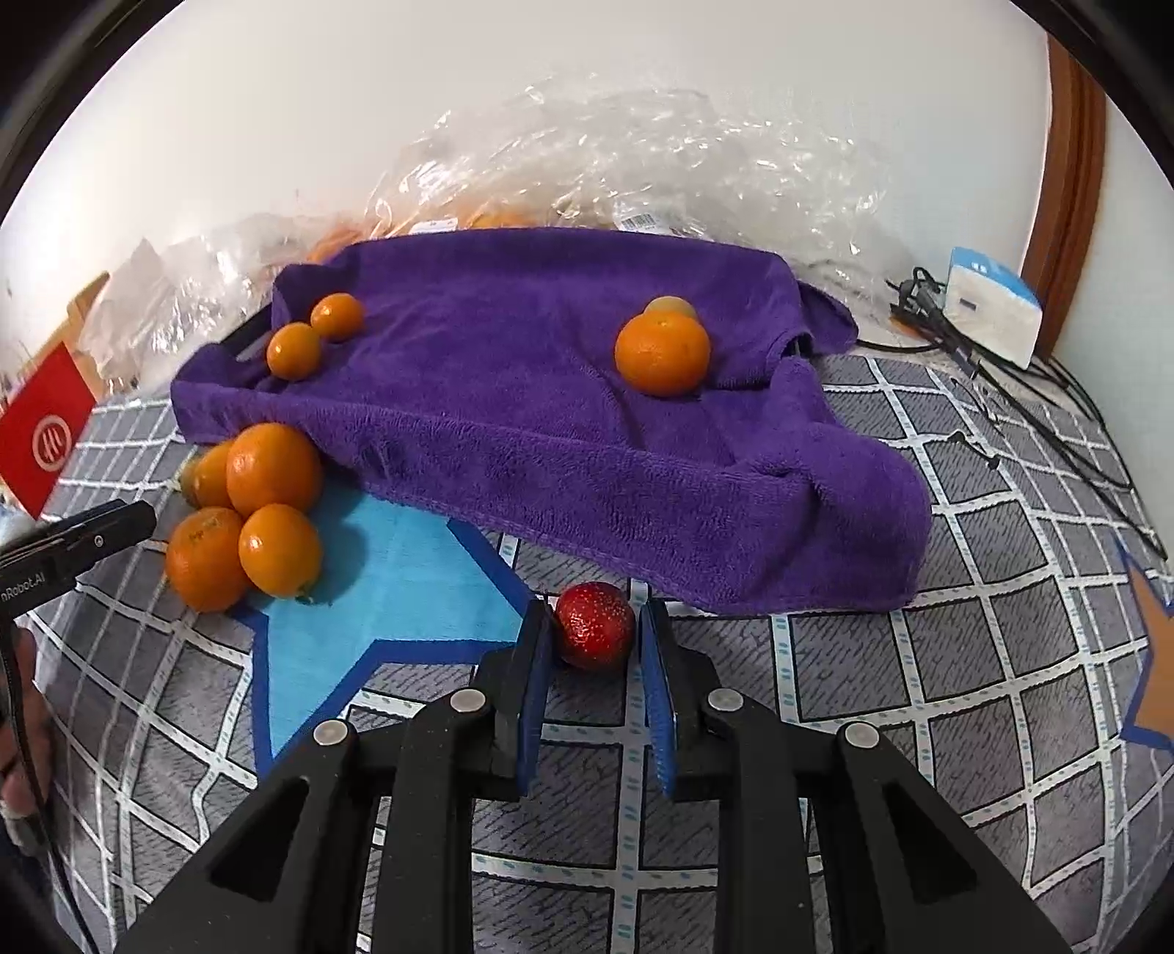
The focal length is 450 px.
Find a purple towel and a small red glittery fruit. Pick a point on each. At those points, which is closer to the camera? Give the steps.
Purple towel: pixel (512, 411), depth ≈ 18.0 cm
Small red glittery fruit: pixel (593, 625), depth ≈ 11.0 cm
Compare the depths: 11.0 < 18.0
Closer: small red glittery fruit
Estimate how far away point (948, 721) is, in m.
0.092
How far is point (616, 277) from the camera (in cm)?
25.9
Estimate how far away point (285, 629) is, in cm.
12.3
